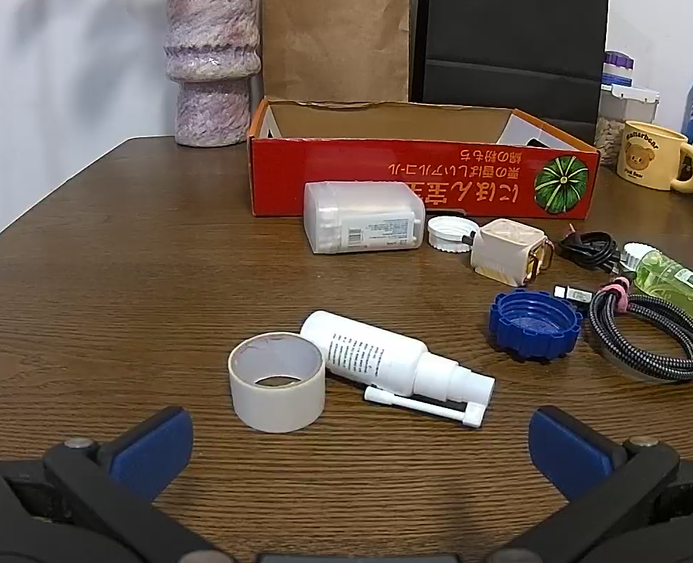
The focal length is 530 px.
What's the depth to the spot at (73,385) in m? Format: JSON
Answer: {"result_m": 0.246}
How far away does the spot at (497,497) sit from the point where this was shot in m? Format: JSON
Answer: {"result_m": 0.196}
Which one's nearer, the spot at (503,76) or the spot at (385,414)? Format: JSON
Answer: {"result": "spot at (385,414)"}
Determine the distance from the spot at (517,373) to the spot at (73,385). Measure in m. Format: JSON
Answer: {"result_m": 0.236}
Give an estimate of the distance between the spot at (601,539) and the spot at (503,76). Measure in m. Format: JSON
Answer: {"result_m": 0.676}
